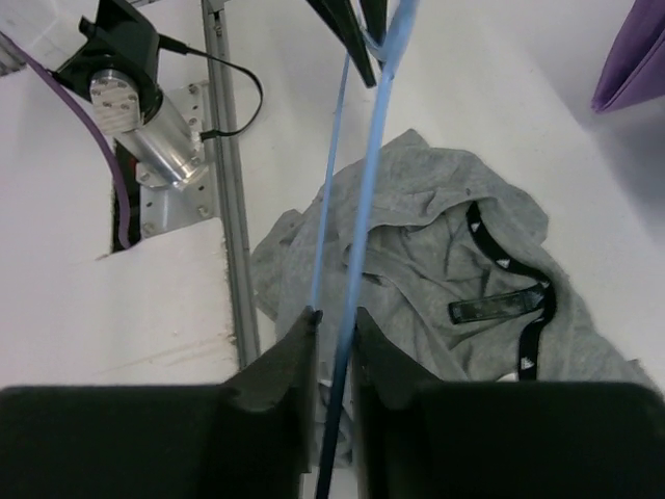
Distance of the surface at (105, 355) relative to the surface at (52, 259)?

14.2 cm

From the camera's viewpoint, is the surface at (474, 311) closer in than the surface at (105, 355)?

yep

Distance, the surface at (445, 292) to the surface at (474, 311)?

2.3 cm

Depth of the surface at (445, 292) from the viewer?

28.2 cm

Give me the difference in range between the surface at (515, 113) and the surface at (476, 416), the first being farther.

36.8 cm

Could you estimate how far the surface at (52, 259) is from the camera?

43.7 cm

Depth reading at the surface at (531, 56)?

42.6 cm

